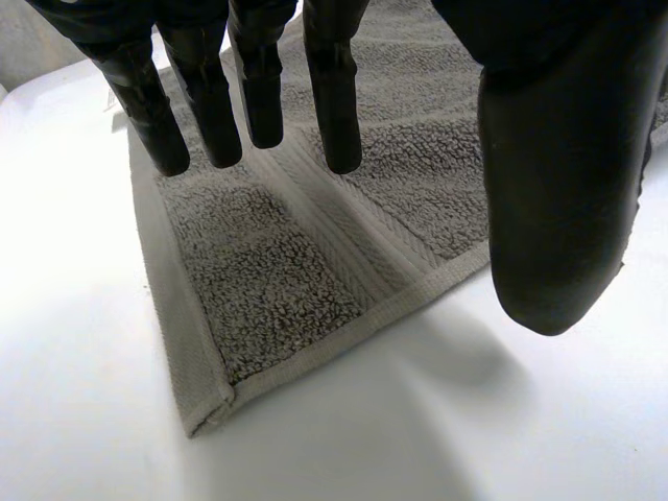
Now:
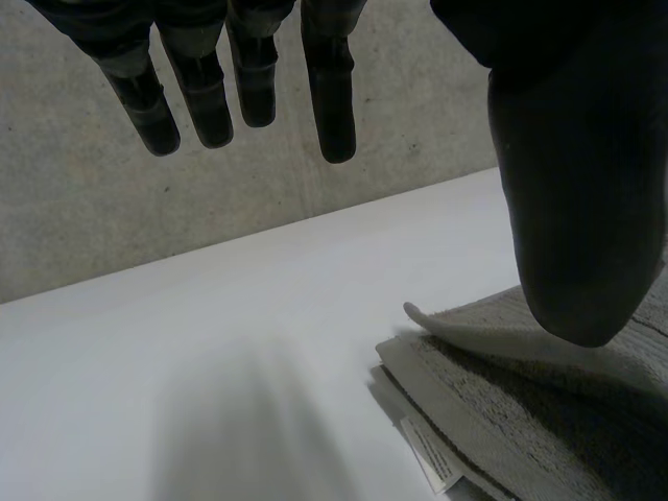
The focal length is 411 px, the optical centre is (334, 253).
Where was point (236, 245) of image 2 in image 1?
out of view
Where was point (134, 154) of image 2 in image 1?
out of view
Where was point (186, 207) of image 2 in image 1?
out of view
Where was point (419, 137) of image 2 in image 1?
out of view
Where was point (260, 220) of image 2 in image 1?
out of view
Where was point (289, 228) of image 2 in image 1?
out of view
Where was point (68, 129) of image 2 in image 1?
out of view
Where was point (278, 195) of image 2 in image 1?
out of view
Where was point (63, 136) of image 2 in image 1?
out of view
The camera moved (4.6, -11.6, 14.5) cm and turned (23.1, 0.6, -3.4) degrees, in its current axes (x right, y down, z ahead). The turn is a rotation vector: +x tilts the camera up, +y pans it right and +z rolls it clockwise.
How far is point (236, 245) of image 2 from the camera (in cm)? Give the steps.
Match in image 1: out of view, so can't triangulate
Depth by eye ≈ 61.9 cm
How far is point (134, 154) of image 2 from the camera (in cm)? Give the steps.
Match in image 1: out of view, so can't triangulate
Depth by eye ≈ 57.4 cm
